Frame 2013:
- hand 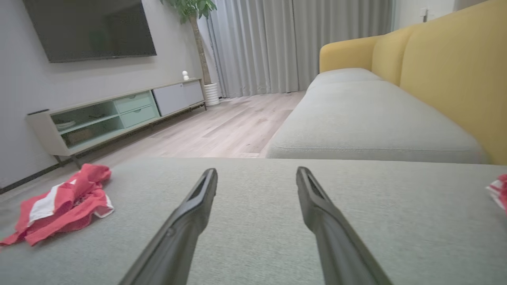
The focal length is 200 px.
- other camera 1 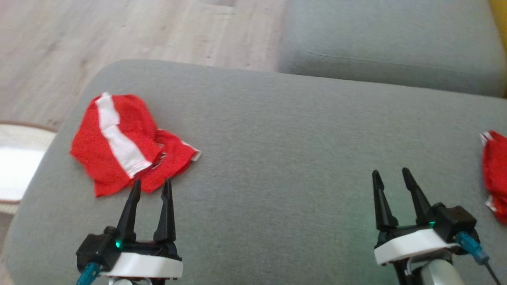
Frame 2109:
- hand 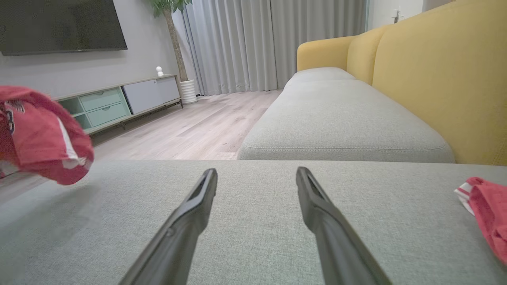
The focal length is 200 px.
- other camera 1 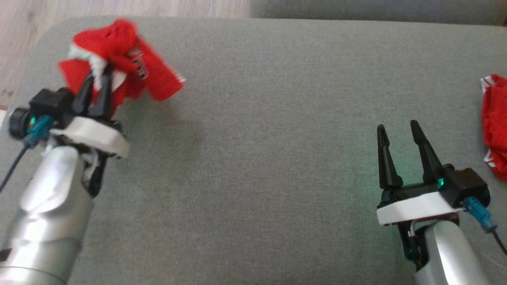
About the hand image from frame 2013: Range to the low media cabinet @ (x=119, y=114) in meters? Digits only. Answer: 1.88
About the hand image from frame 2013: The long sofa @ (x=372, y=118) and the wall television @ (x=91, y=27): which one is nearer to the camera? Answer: long sofa
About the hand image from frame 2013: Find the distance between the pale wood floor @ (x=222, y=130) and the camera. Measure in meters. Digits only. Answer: 1.96
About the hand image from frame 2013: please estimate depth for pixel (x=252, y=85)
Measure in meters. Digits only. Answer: 3.73
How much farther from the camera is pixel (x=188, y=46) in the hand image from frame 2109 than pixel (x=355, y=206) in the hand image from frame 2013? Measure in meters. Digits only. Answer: 3.28
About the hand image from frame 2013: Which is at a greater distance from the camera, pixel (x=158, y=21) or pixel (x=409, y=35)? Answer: pixel (x=158, y=21)
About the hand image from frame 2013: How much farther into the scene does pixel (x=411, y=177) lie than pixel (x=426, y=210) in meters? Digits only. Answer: 0.07
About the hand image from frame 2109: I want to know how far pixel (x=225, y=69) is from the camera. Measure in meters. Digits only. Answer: 3.58
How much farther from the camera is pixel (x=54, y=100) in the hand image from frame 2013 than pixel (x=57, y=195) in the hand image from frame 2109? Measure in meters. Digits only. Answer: 1.28
